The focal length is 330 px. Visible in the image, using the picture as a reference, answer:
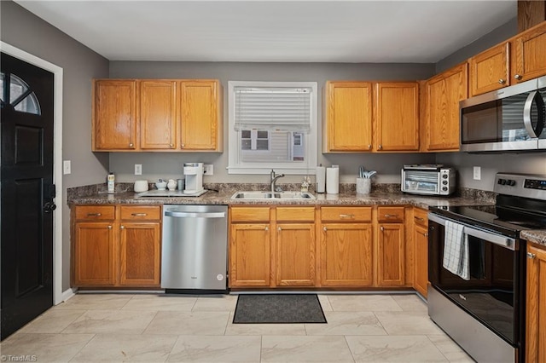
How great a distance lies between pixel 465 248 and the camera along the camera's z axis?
84.0 inches

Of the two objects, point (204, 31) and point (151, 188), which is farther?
point (151, 188)

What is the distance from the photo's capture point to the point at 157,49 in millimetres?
3363

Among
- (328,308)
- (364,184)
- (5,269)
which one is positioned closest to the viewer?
(5,269)

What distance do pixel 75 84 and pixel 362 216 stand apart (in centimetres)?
297

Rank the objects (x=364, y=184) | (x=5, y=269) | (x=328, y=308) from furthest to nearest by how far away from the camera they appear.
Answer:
(x=364, y=184), (x=328, y=308), (x=5, y=269)

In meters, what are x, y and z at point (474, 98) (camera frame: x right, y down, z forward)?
(1.53, -0.63, 2.52)

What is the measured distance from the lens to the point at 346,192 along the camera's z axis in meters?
3.76

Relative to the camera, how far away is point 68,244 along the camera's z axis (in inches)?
120

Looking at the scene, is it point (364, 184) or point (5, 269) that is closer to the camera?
point (5, 269)

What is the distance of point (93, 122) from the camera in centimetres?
342

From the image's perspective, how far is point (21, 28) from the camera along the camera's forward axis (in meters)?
2.45

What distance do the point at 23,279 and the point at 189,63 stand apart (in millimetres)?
2573

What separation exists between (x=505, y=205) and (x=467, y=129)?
2.14 feet

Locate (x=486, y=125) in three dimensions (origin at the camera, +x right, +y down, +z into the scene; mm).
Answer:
(1536, -402, 2391)

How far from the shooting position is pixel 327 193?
11.9 feet

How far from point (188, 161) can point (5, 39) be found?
1889 millimetres

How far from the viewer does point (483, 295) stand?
201 centimetres

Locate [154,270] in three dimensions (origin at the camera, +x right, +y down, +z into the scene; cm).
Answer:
(-110, 83, 311)

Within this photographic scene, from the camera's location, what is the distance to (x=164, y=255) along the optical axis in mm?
3074

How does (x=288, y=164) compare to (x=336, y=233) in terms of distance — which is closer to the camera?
(x=336, y=233)

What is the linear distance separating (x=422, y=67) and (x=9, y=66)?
389 cm

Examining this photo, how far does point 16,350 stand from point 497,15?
4.23m
